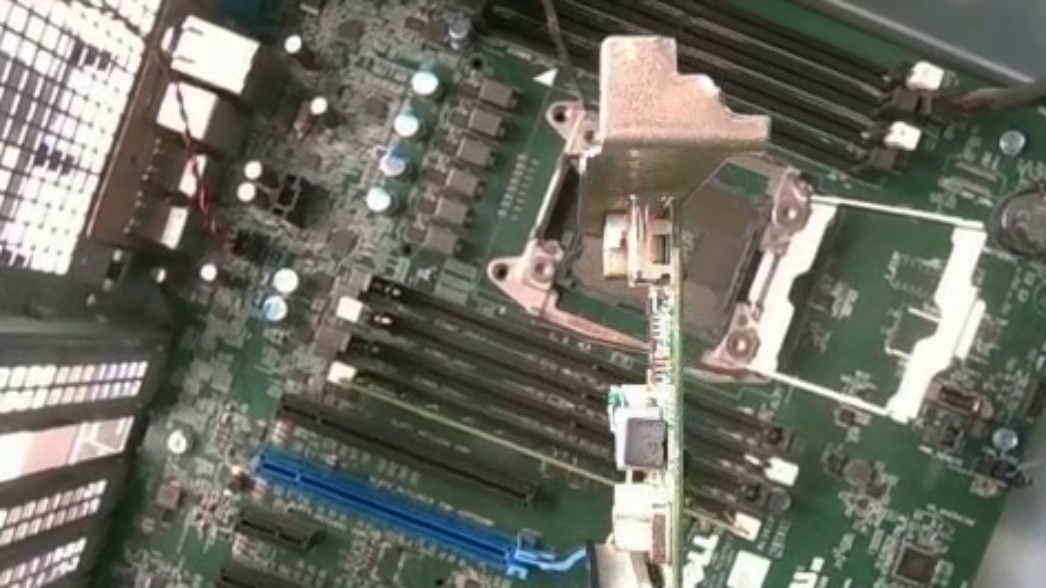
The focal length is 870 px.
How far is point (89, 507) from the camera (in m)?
0.278
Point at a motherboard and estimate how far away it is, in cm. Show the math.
Location: (377, 469)
Edges: (175, 261), (993, 527)
Span in pixels = sqrt((993 - 175)^2 + (527 - 261)^2) = 860 px
Physical span ≈ 29.3 cm
Distance = focal length * physical span / span in pixels = 870 * 29.3 / 860 = 29.6 cm
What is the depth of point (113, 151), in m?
0.256
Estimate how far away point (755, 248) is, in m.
0.291
